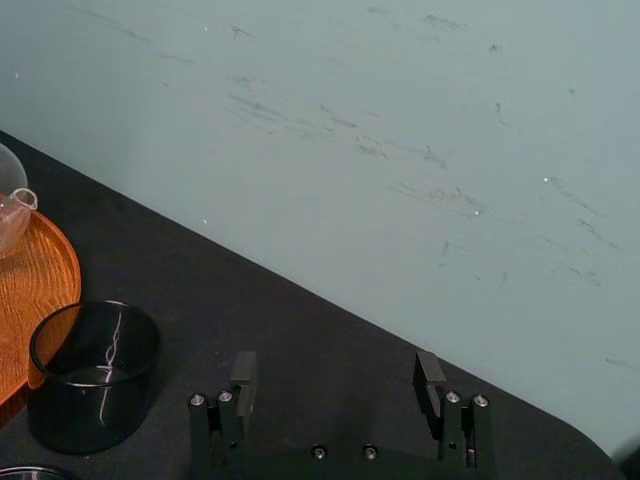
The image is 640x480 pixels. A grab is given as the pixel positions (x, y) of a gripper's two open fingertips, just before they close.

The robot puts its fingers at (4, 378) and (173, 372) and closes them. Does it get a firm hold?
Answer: Yes

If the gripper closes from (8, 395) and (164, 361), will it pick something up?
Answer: Yes

